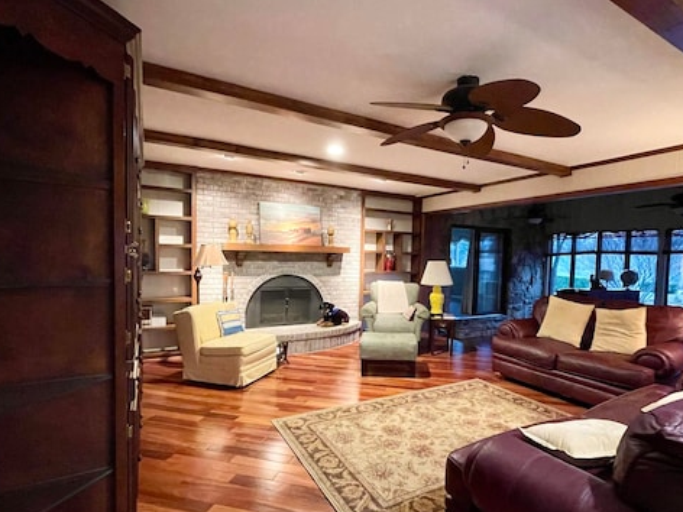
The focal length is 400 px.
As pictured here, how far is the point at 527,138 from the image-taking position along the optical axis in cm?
348

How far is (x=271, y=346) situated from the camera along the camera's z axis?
4380 millimetres

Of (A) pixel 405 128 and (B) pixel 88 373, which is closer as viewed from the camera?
(B) pixel 88 373

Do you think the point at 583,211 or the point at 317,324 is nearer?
the point at 317,324

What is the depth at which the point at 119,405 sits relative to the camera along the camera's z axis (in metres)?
1.59

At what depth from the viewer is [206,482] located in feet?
7.49

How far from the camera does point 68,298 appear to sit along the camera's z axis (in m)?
1.55

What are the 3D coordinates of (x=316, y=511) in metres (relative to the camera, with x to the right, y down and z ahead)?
(-0.12, 1.31, 1.99)

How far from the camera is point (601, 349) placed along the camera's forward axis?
3581 mm

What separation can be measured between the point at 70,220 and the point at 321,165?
10.8 ft

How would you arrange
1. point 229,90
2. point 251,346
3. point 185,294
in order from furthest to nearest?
point 185,294, point 251,346, point 229,90

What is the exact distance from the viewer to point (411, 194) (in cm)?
671

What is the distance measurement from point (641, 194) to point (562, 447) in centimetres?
705

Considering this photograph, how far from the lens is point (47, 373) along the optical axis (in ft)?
4.99

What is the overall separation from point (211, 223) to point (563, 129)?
14.0ft

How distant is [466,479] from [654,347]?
2.79 metres

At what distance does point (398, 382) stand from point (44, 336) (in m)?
3.20

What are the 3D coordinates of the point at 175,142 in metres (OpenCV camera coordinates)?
(-1.49, -1.02, 3.84)

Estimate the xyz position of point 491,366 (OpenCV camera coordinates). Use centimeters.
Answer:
(184, 135, 462)

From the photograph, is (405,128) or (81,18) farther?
(405,128)

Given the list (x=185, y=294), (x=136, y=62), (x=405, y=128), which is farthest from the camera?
(x=185, y=294)

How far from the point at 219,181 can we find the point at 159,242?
1.05 meters

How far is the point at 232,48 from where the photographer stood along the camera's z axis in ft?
7.30
